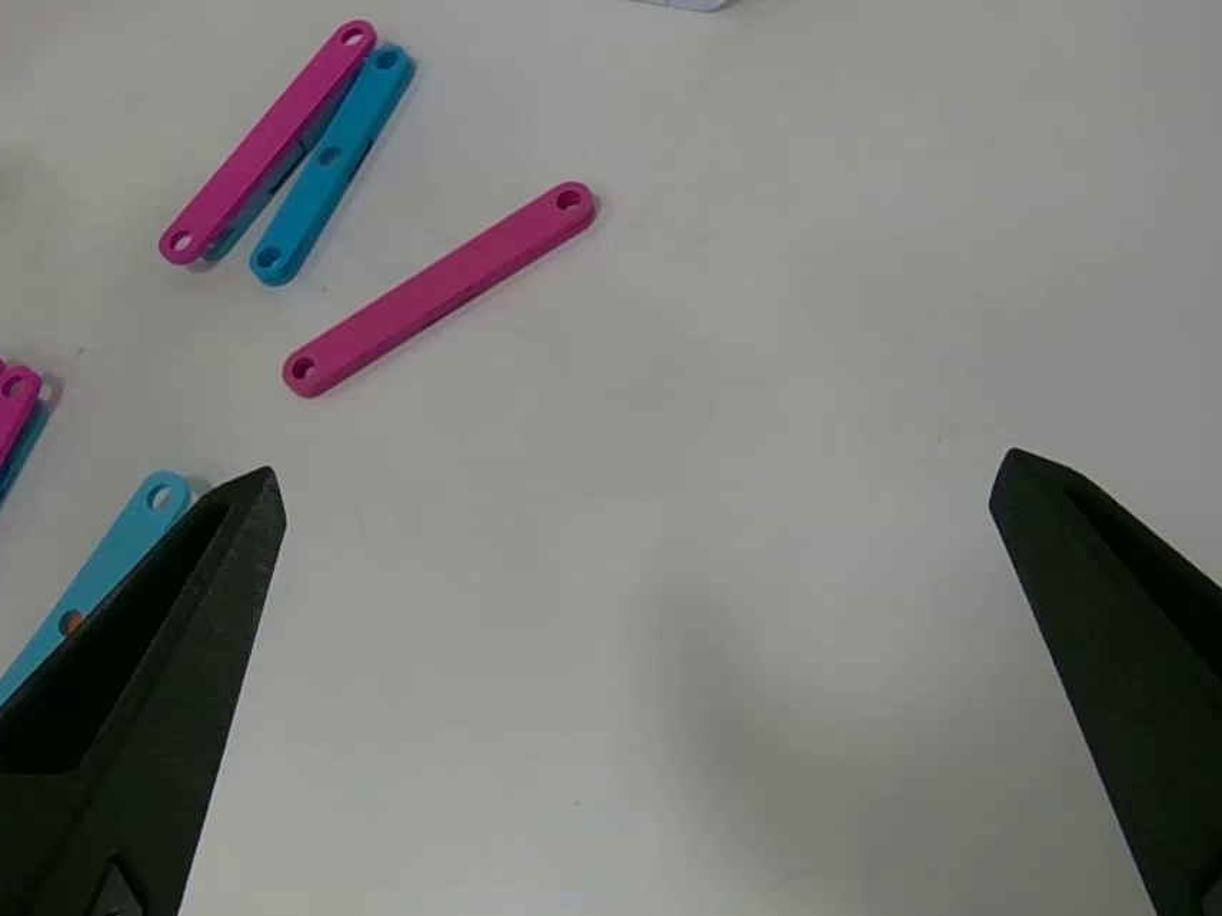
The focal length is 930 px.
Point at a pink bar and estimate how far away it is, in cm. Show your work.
Position in the image: (556, 216)
Edge pixels: (289, 385), (592, 193)
Span in pixels = sqrt((592 - 289)^2 + (385 - 193)^2) = 359 px
Real span ≈ 12.8 cm
Depth = focal length * real span / span in pixels = 930 * 12.8 / 359 = 33.2 cm
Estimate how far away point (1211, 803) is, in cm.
8.1
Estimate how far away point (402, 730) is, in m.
0.28
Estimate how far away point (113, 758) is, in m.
0.08
